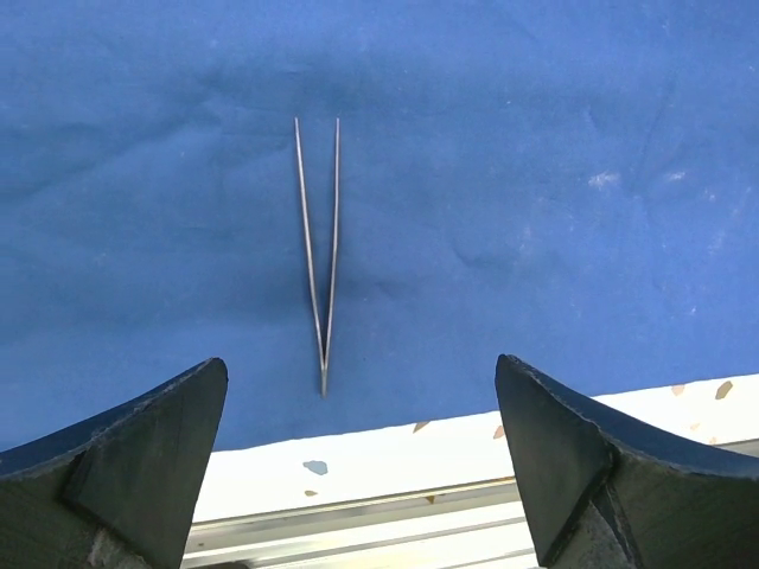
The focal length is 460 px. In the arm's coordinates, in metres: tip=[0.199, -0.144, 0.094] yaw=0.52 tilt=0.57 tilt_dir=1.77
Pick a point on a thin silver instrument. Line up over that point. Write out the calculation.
Thin silver instrument: pixel (323, 338)
Where the gripper would land: (334, 290)
Offset right in the image ~ -0.006 m
Offset up in the image ~ -0.025 m
Image right, in the arm's axes = (cos(yaw), sin(yaw)) = (cos(0.52), sin(0.52)) = (0.868, 0.497)
Image up, in the arm's axes = (-sin(yaw), cos(yaw)) = (-0.497, 0.868)
Move = offset right * image right + offset up * image up = -0.006 * (0.868, 0.497) + (-0.025) * (-0.497, 0.868) = (0.007, -0.025) m
New position = tip + move = (0.199, -0.144) + (0.007, -0.025) = (0.206, -0.169) m
Length of the move = sqrt(0.007**2 + (-0.025)**2) = 0.026 m
Lined up to begin with (within 0.02 m)? 0.026 >= 0.02, so no
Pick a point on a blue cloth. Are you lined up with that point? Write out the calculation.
Blue cloth: pixel (552, 157)
Where the gripper would land: (334, 290)
Offset right in the image ~ 0.107 m
Offset up in the image ~ 0.062 m
Image right, in the arm's axes = (cos(yaw), sin(yaw)) = (cos(0.52), sin(0.52)) = (0.868, 0.497)
Image up, in the arm's axes = (-sin(yaw), cos(yaw)) = (-0.497, 0.868)
Move = offset right * image right + offset up * image up = 0.107 * (0.868, 0.497) + 0.062 * (-0.497, 0.868) = (0.062, 0.107) m
New position = tip + move = (0.199, -0.144) + (0.062, 0.107) = (0.261, -0.037) m
Length of the move = sqrt(0.062**2 + 0.107**2) = 0.124 m
Lined up (within 0.02 m)? 0.124 >= 0.02, so no
